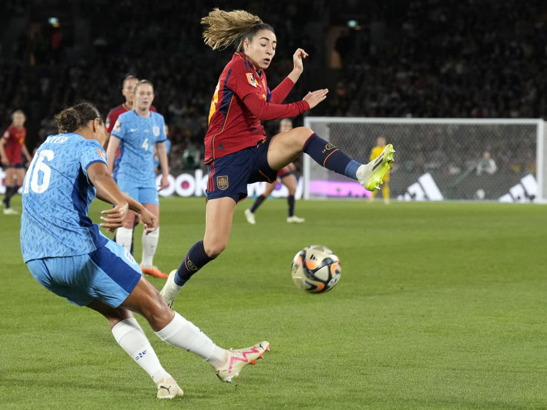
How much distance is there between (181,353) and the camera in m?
11.6

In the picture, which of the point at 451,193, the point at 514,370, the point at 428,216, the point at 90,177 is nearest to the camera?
the point at 90,177

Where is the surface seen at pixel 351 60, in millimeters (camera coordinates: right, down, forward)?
(3062, -5659, 69702)

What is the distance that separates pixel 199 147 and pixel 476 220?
25.7m

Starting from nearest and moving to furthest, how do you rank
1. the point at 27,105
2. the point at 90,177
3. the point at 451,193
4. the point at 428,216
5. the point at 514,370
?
1. the point at 90,177
2. the point at 514,370
3. the point at 428,216
4. the point at 451,193
5. the point at 27,105

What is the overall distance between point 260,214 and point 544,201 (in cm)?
1542

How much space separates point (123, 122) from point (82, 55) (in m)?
54.9

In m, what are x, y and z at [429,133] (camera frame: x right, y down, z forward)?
(4.95, -2.27, 56.55)

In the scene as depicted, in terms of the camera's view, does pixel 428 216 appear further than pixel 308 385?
Yes

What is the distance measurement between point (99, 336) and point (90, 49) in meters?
60.8

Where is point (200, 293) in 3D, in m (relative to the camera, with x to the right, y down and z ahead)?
(-0.70, 0.85, 17.17)

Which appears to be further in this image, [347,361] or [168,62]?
[168,62]

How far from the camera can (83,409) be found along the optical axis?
28.6 feet

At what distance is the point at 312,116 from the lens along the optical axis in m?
70.8

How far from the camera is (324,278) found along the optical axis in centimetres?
1207

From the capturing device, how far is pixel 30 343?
1211cm

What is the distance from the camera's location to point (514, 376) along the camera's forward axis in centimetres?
1029

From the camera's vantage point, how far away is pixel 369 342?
12300mm

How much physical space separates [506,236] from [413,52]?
127 feet

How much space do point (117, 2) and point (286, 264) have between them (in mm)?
53217

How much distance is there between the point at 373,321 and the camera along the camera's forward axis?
551 inches

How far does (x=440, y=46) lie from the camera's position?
6772 centimetres
